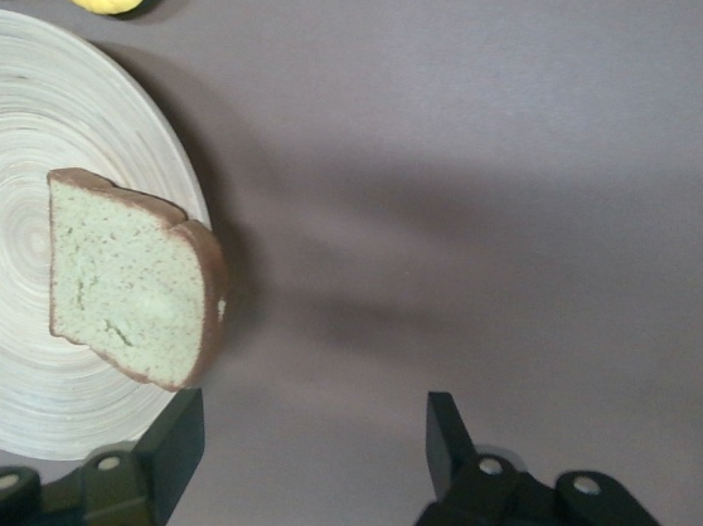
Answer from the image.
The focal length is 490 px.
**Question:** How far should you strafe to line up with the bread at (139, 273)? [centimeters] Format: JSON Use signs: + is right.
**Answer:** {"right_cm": -11.4}

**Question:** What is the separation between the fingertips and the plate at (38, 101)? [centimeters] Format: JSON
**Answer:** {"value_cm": 27.5}

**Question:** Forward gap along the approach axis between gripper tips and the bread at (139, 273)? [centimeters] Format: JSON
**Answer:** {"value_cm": 12.9}

